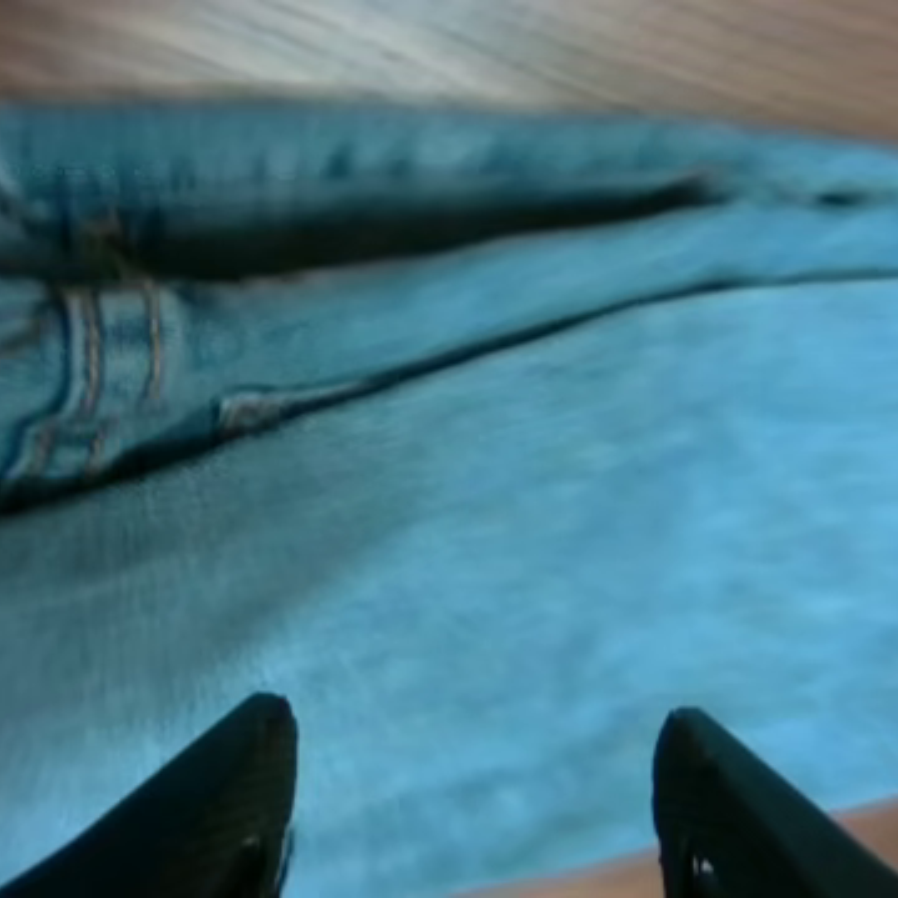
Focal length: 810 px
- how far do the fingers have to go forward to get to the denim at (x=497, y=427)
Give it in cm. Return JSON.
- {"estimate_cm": 11.0}
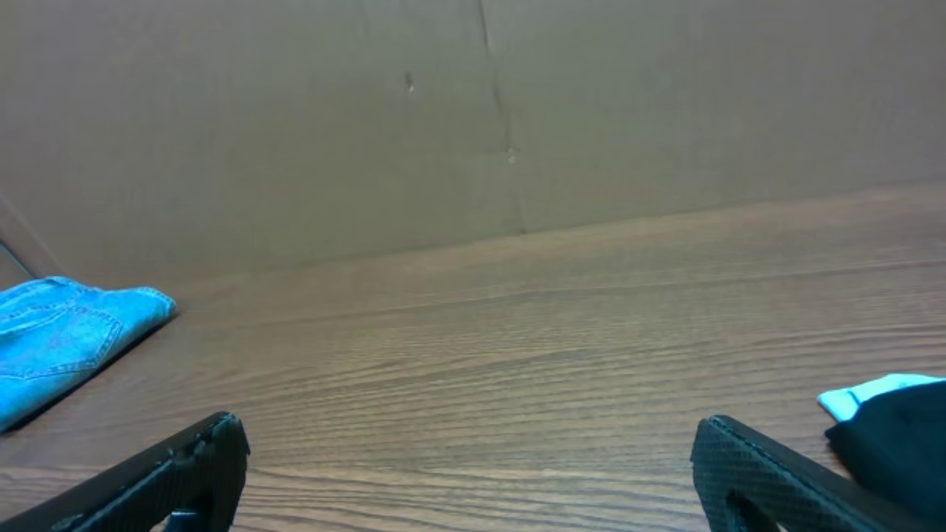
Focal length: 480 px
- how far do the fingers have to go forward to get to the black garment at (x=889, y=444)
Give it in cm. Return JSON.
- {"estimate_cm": 10.8}
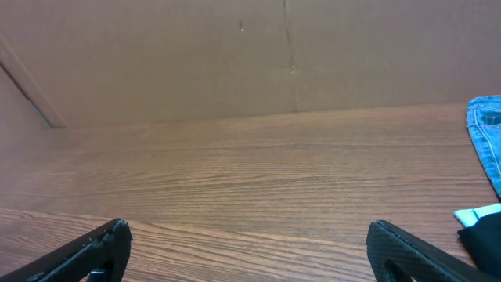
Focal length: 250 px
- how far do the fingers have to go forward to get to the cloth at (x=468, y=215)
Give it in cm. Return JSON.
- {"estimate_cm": 14.8}
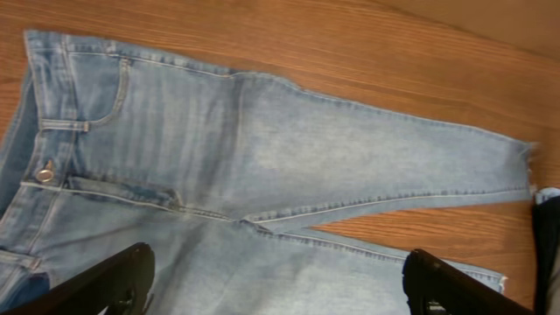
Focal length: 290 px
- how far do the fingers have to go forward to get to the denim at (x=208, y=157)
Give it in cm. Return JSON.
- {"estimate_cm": 30.7}
